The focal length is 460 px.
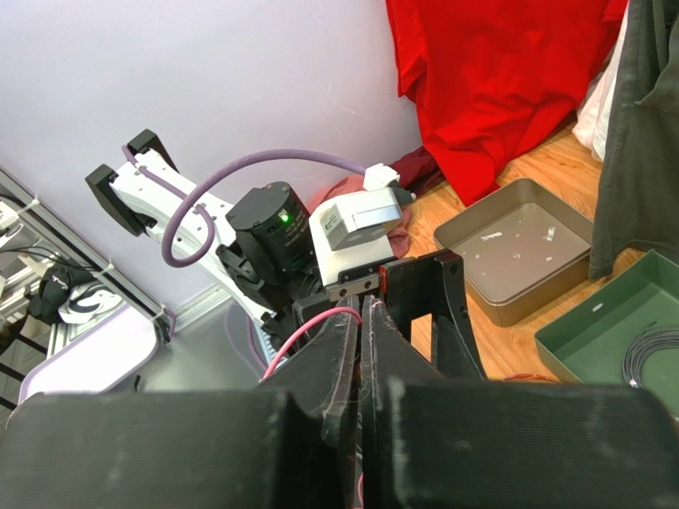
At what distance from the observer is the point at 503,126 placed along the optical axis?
0.81m

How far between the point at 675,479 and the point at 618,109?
1.694 ft

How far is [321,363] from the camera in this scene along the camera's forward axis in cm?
8.8

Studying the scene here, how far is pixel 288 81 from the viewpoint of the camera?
0.77m

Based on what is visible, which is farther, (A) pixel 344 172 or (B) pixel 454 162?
(A) pixel 344 172

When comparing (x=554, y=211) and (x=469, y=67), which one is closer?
(x=554, y=211)

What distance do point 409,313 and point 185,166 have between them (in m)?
0.58

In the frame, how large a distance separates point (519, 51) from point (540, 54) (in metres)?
0.03

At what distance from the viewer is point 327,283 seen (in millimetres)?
315

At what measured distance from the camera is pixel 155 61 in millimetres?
689

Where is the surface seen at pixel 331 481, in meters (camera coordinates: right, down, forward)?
(-0.001, 0.031, 0.061)

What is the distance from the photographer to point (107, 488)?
1.22 inches

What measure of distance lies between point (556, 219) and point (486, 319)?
0.670 feet

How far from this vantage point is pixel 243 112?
2.547 ft

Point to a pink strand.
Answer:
(300,331)

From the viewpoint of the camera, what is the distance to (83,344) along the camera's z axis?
3.213 ft

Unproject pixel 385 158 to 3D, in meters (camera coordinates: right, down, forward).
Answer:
(0.094, -0.194, 0.914)

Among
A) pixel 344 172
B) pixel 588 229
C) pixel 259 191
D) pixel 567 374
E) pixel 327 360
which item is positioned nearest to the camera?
pixel 327 360
